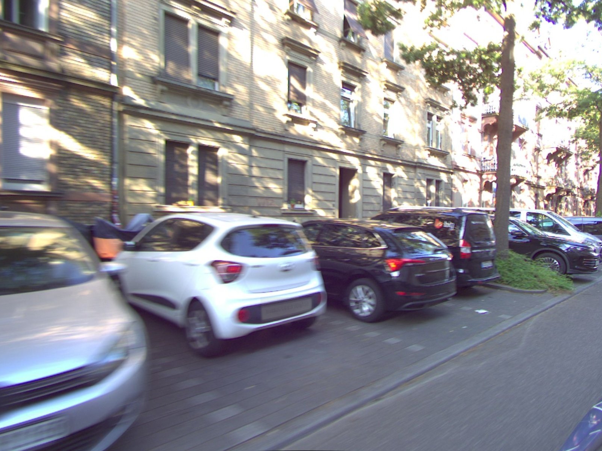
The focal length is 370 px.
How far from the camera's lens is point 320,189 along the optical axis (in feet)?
48.5

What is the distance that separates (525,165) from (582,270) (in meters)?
21.3

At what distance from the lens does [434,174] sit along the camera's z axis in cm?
2041

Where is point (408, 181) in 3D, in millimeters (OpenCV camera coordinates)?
(5478, -2162, 18943)

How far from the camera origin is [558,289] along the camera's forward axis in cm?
810

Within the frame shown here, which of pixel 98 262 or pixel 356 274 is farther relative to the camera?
pixel 356 274

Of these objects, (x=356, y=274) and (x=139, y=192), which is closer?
(x=356, y=274)

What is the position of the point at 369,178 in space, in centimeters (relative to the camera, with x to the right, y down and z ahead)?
(308, -204, 1678)

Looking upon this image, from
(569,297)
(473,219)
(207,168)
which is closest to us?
(473,219)

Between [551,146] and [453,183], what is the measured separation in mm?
19015

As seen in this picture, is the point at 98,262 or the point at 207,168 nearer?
the point at 98,262

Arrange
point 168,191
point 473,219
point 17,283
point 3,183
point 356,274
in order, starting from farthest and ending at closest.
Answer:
1. point 168,191
2. point 3,183
3. point 473,219
4. point 356,274
5. point 17,283

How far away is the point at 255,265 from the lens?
400 cm

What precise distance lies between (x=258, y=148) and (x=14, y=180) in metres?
6.70

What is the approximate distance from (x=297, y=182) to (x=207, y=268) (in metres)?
10.4

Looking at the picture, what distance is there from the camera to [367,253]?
560 centimetres

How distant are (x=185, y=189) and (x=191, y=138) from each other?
1442mm

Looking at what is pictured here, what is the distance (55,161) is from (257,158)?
5.84m

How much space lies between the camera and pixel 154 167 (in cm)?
1024

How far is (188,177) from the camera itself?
11056mm

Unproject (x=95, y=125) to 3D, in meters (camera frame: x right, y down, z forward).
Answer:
(-5.05, -2.38, 9.22)

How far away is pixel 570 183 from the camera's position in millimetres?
36482

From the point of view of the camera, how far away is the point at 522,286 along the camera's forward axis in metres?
8.15
